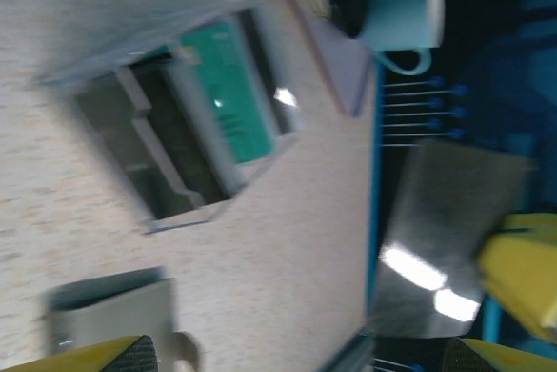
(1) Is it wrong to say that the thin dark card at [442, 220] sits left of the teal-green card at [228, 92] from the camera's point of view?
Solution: yes
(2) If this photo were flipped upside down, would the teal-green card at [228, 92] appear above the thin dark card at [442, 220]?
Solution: no
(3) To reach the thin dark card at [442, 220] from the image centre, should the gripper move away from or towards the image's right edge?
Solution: towards
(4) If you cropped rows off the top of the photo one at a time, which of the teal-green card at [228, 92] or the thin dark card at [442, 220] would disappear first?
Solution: the teal-green card
